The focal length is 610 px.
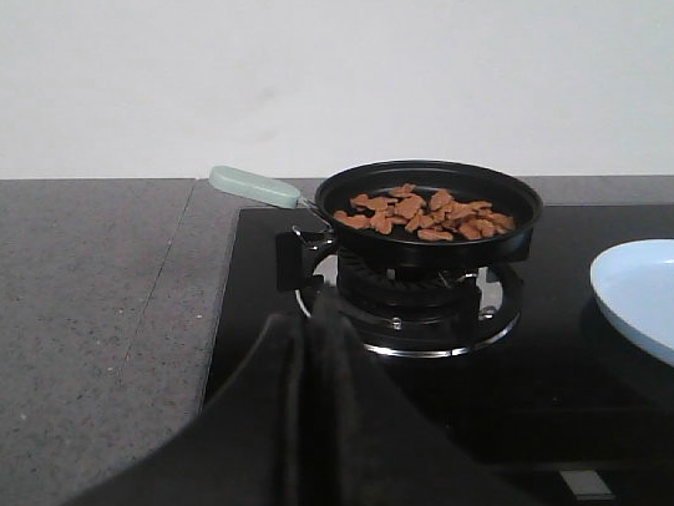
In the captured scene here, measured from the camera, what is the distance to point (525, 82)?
2.321ft

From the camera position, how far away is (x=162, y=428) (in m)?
0.371

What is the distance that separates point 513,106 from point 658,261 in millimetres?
267

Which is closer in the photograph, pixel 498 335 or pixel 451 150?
pixel 498 335

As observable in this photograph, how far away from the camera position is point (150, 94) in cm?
68.1

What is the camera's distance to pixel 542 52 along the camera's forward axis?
2.269ft

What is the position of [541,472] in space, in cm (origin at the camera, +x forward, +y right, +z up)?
(34.6, 11.1, -11.9)

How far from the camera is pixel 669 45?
69.8cm

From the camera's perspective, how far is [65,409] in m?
0.383

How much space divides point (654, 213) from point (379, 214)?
14.20 inches

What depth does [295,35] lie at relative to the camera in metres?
0.662

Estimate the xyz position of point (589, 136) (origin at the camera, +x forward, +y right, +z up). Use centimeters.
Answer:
(74.7, 30.5, 14.1)

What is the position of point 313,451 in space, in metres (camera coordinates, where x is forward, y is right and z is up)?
(0.098, -0.004, -0.031)

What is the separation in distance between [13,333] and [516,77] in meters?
0.575

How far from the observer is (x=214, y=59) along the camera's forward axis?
0.668m

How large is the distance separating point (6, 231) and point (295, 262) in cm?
32.8

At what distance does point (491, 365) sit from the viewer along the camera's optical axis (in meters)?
0.425

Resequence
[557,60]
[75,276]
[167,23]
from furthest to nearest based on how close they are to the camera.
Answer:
1. [557,60]
2. [167,23]
3. [75,276]

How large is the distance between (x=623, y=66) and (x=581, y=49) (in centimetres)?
5.7

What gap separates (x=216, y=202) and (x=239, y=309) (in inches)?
8.86

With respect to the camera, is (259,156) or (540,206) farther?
(259,156)

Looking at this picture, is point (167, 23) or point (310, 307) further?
point (167, 23)

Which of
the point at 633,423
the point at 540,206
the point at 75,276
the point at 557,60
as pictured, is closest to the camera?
the point at 633,423
